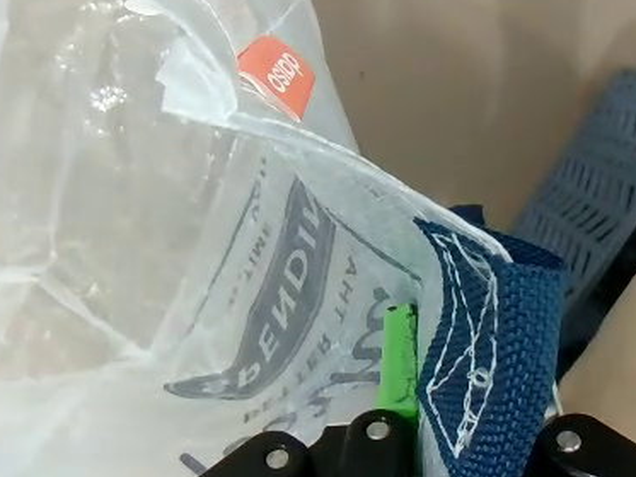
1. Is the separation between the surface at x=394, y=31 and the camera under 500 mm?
Yes
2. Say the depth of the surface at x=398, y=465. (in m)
About 0.092 m
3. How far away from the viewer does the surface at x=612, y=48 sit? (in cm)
About 33.7 cm
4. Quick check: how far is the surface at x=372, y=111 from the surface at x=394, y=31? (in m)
About 0.050 m
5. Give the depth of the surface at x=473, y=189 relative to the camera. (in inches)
About 14.3 in
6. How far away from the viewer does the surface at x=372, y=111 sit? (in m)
About 0.359 m
